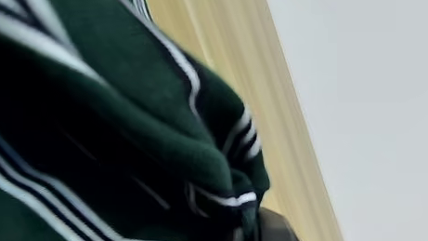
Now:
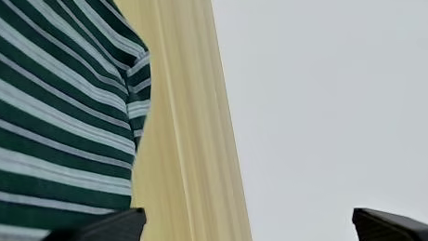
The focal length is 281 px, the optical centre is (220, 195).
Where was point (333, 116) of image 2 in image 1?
out of view
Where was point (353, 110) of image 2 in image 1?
out of view
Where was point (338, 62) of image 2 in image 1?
out of view
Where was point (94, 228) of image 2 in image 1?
on the gripper
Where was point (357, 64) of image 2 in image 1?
out of view
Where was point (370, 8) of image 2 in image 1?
out of view
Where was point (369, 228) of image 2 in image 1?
on the gripper
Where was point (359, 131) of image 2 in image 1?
out of view
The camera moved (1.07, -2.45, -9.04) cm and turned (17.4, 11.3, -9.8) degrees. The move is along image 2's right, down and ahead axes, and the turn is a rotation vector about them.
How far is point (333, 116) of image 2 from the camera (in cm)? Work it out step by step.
In image 1: out of view, so can't triangulate
Estimated depth ≈ 56.4 cm
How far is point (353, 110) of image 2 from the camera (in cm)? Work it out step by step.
In image 1: out of view, so can't triangulate
Estimated depth ≈ 55.5 cm
